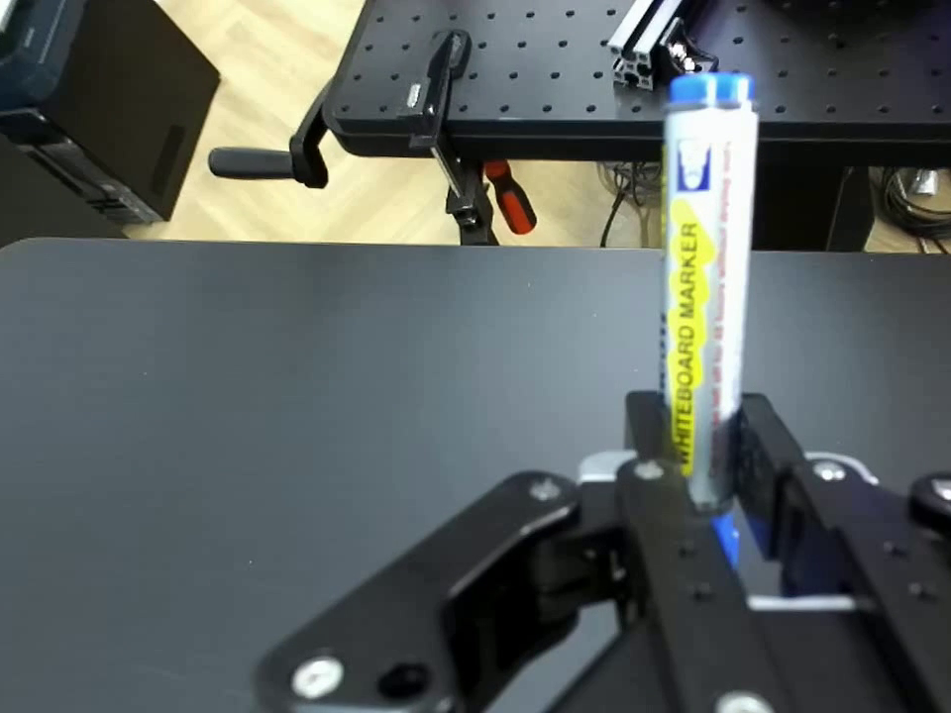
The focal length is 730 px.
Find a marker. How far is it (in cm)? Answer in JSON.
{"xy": [720, 288], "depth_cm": 14.8}
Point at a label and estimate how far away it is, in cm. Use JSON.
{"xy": [687, 338], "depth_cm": 15.3}
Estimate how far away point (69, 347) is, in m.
0.54
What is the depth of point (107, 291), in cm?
55.4
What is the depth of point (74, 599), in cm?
45.1
